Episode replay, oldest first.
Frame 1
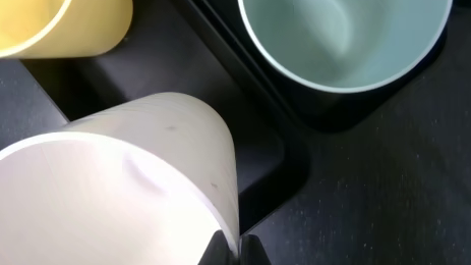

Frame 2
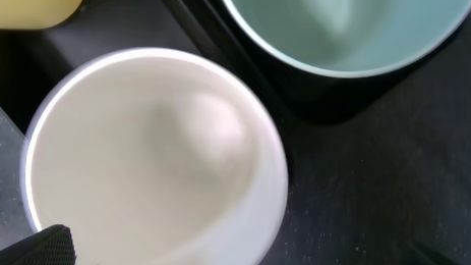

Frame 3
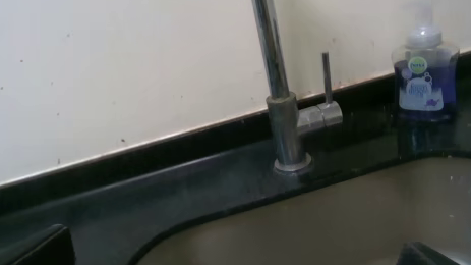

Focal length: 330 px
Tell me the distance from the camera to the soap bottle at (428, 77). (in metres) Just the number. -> 0.451
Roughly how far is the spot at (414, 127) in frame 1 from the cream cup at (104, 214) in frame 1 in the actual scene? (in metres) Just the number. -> 0.187
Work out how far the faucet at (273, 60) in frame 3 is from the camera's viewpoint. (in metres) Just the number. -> 0.396
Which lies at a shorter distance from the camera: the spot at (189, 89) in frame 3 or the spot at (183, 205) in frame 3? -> spot at (183, 205) in frame 3
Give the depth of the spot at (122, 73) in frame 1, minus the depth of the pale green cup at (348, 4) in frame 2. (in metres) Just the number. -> 0.040
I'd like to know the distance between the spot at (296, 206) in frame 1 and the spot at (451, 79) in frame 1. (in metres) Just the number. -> 0.126
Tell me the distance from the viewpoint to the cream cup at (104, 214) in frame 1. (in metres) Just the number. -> 0.136
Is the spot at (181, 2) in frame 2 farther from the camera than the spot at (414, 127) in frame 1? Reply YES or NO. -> NO
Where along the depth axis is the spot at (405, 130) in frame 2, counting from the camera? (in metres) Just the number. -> 0.187
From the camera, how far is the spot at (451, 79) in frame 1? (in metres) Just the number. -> 0.208
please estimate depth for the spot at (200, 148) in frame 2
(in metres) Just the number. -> 0.170
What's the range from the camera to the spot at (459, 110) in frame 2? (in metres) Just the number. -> 0.186
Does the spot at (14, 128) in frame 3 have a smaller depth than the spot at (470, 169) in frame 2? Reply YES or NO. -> NO
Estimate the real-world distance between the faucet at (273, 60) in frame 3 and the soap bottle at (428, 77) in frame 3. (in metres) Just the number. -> 0.225
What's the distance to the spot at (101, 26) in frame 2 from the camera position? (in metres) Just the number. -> 0.177
